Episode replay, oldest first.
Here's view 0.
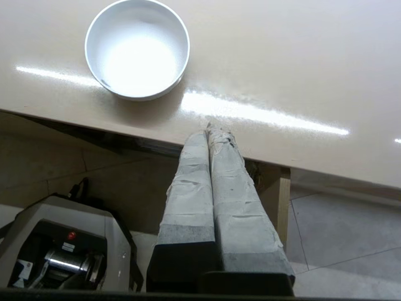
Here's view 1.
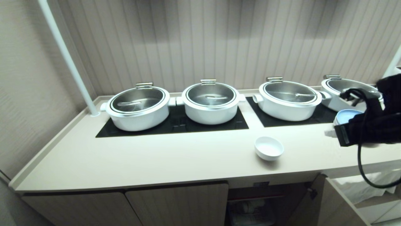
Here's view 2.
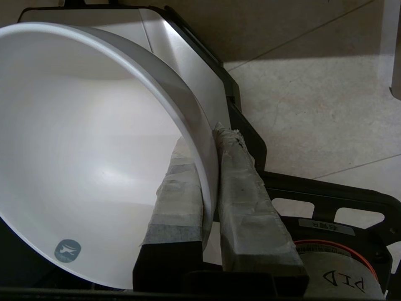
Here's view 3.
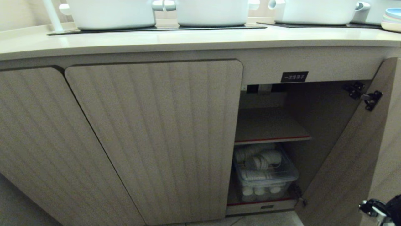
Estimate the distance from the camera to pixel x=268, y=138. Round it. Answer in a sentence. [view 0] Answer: The camera's distance to pixel x=268, y=138 comes out to 0.37 metres.
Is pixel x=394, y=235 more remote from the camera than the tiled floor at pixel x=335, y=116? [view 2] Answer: No
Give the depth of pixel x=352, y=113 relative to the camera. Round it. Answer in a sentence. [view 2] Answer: The photo places pixel x=352, y=113 at a depth of 0.63 metres.
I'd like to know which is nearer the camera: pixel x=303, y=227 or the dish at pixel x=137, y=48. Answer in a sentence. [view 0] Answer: Between pixel x=303, y=227 and the dish at pixel x=137, y=48, the one that comes first in depth is the dish at pixel x=137, y=48.
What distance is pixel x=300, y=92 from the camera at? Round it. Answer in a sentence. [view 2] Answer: The distance between the lens and pixel x=300, y=92 is 0.64 metres.
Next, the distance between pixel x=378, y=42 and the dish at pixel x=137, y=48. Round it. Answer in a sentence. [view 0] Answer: From pixel x=378, y=42 to the dish at pixel x=137, y=48 it is 0.35 metres.
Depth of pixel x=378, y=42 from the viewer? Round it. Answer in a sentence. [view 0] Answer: The range from the camera to pixel x=378, y=42 is 0.41 metres.
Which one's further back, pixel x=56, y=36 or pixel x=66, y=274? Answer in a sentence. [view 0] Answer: Between pixel x=56, y=36 and pixel x=66, y=274, the greater distance from the camera belongs to pixel x=66, y=274.
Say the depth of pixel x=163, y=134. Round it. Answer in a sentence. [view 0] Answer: From the lens, pixel x=163, y=134 is about 0.36 metres away.
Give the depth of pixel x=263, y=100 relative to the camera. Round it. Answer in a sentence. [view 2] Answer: Pixel x=263, y=100 is at a depth of 0.66 metres.
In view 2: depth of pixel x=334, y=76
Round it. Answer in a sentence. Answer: The depth of pixel x=334, y=76 is 0.61 metres.
